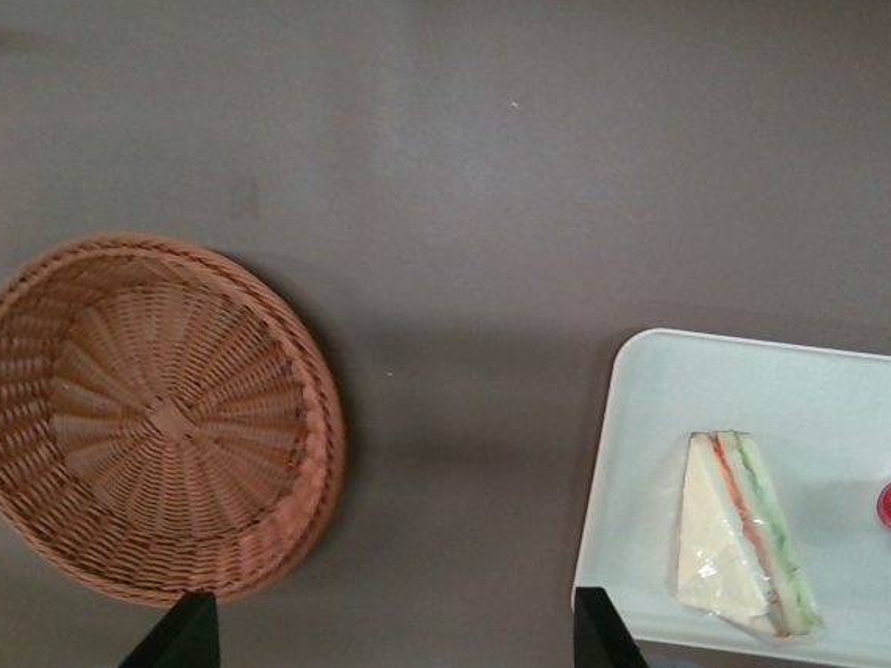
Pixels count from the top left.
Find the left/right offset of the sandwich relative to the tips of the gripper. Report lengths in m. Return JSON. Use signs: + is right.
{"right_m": 0.223}
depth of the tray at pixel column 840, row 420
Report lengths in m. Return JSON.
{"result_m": 0.469}
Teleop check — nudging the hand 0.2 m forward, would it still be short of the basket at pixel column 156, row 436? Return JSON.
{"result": true}
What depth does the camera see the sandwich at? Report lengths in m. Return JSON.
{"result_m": 0.417}
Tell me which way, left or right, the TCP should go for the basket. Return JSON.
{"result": "left"}
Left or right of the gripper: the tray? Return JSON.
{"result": "right"}
